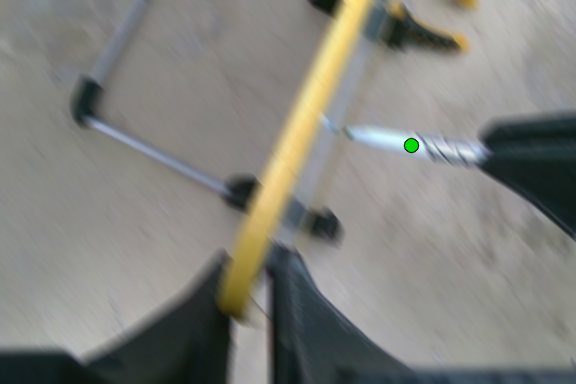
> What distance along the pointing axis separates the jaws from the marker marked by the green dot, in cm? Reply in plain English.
Roughly 9.0 cm ahead of the tips.
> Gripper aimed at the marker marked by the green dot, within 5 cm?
No
